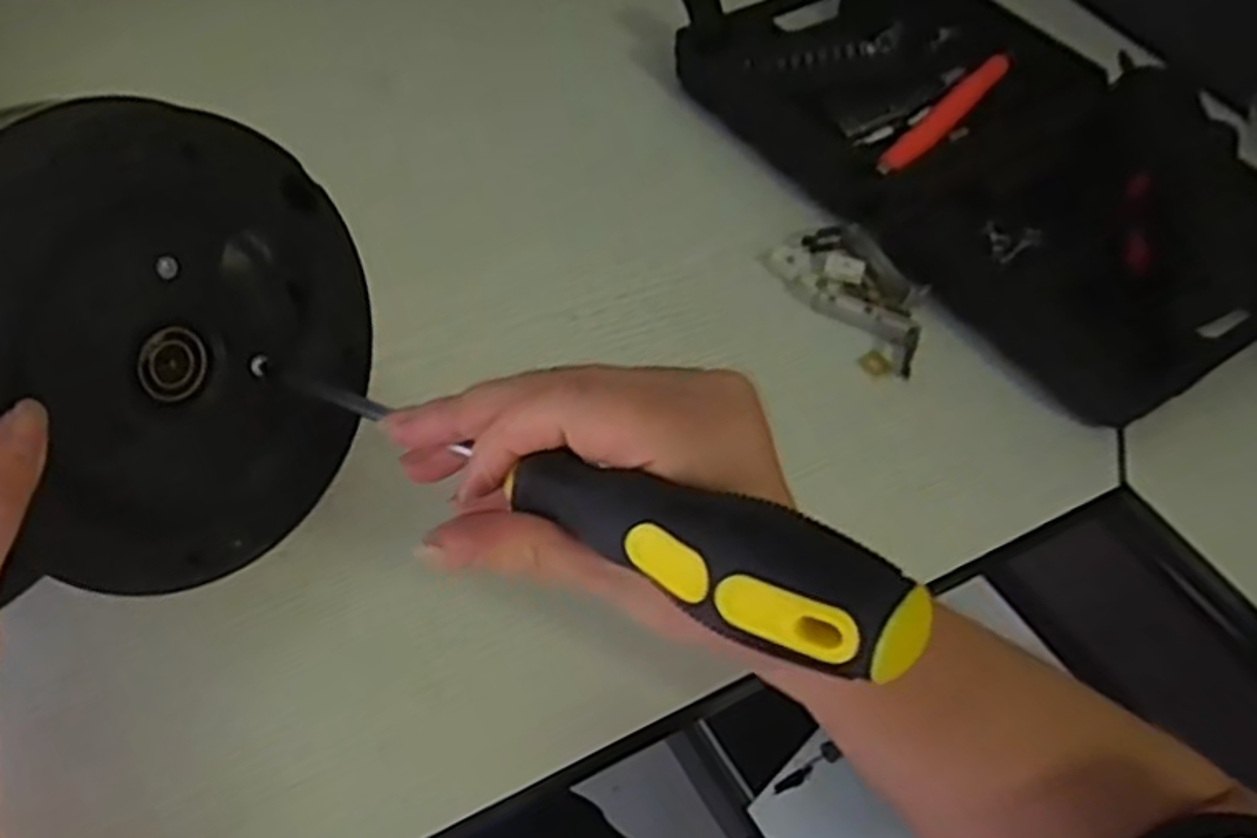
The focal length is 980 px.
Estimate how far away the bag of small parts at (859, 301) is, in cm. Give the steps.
Opposite edges: (784, 242), (911, 375)
Actual size ≈ 9.3 cm
Size in the image = sqrt((911 - 784)^2 + (375 - 242)^2) = 184 px
Distance from the camera = focal length * actual size / size in the image = 980 * 9.3 / 184 = 49.5 cm
